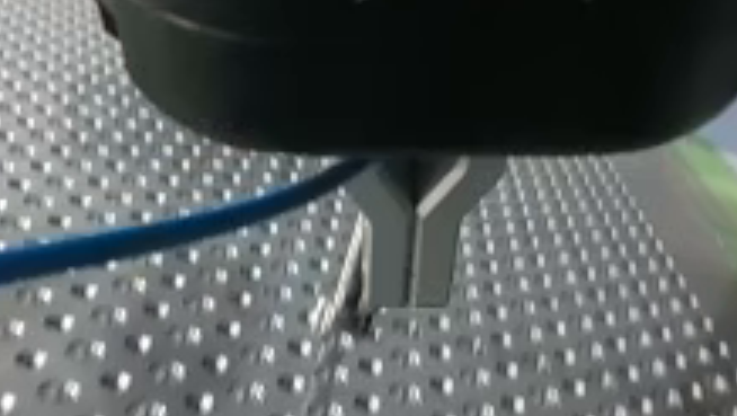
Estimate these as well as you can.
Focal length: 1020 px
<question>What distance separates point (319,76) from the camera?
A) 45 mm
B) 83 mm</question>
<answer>B</answer>
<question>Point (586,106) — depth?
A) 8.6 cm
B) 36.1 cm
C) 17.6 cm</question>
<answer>A</answer>
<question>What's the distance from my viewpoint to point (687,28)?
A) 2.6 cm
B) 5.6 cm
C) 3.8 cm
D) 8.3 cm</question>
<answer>D</answer>
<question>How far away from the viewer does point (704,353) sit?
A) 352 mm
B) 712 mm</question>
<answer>A</answer>
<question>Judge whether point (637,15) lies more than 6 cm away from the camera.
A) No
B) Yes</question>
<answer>B</answer>
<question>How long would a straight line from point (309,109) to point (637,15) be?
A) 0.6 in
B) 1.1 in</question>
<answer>B</answer>
